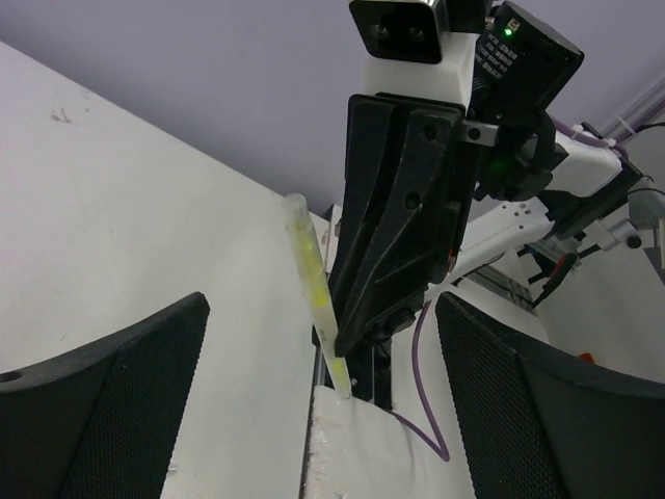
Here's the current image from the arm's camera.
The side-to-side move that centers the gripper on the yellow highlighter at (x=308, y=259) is 3 mm to the left.
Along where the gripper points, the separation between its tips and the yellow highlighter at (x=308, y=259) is 16 mm.
